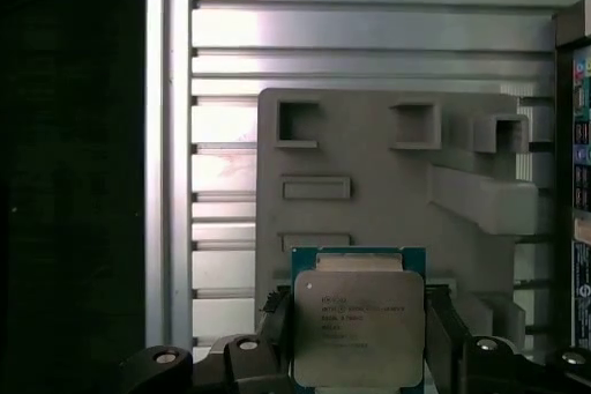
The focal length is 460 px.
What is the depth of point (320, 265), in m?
0.154
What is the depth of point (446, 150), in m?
0.384
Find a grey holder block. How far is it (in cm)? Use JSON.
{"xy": [501, 207], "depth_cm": 24.4}
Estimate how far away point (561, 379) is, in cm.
10.4
